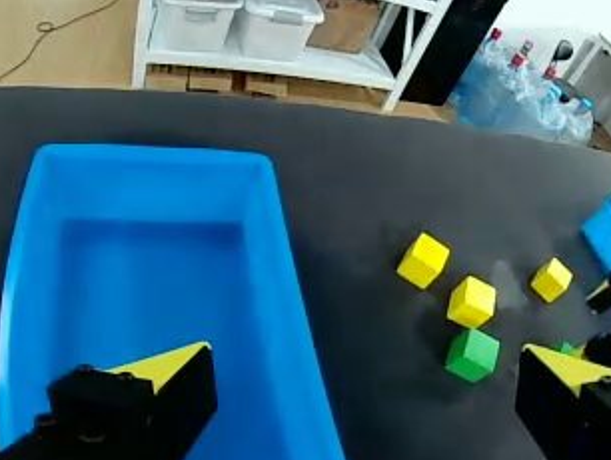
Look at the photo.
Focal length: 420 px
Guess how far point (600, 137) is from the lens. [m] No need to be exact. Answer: Around 2.4 m.
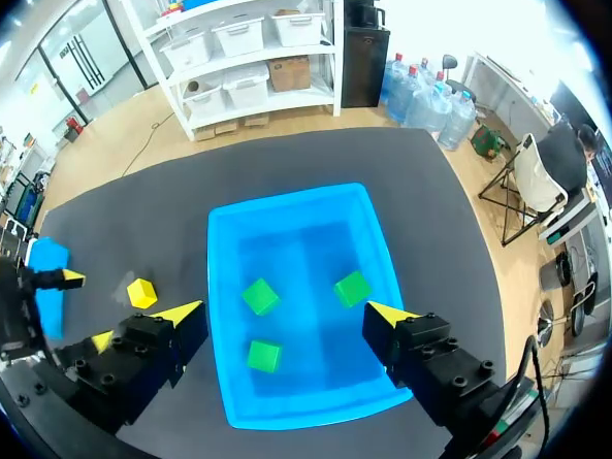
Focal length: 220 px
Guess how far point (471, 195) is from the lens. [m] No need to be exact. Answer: Around 1.1 m.
